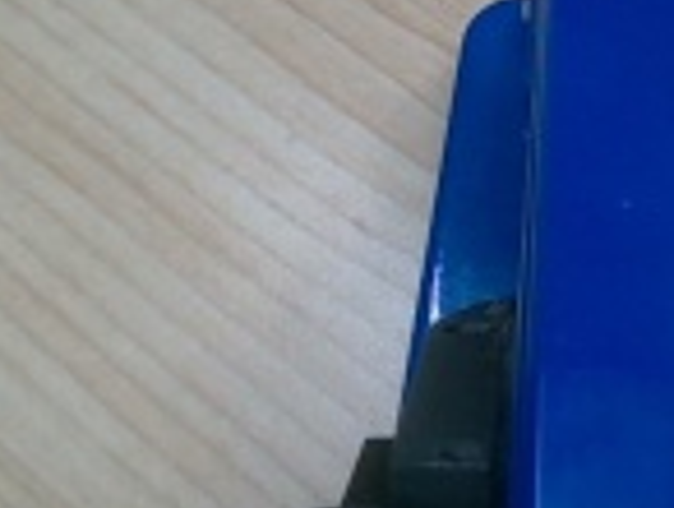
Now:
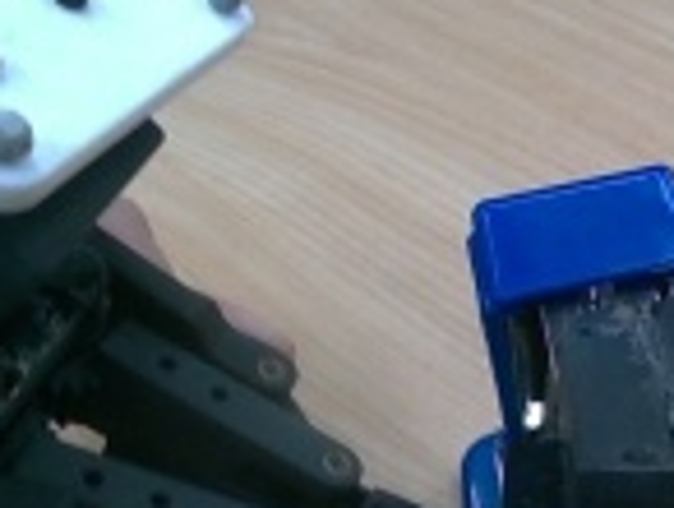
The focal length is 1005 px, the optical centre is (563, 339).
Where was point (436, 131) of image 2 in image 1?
out of view
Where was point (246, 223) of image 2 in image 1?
out of view
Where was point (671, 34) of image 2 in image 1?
out of view
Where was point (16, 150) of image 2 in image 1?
out of view
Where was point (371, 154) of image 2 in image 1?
out of view
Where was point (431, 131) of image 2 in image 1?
out of view
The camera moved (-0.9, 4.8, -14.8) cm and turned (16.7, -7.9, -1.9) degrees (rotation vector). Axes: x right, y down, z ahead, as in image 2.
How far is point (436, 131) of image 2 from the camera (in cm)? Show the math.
Same point in image 1: out of view, so can't triangulate
Estimated depth ≈ 34.9 cm
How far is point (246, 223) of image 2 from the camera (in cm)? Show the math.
Same point in image 1: out of view, so can't triangulate
Estimated depth ≈ 32.0 cm
